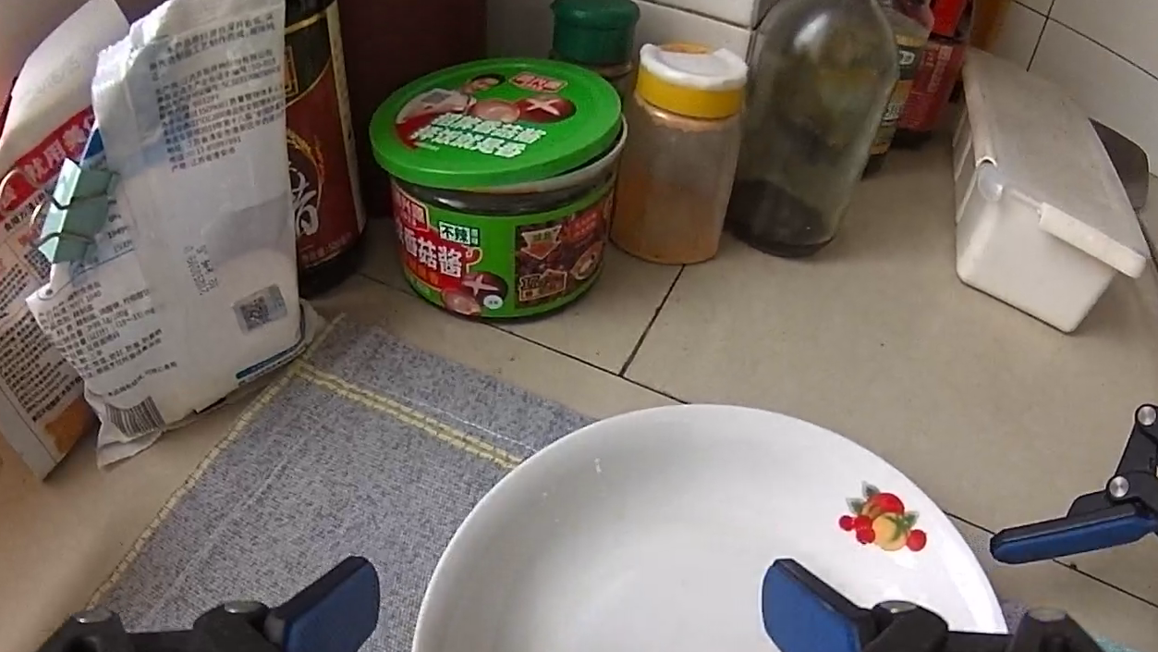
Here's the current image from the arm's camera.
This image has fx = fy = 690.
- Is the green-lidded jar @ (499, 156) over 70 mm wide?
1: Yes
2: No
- 1
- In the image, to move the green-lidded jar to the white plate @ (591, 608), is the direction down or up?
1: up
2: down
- 2
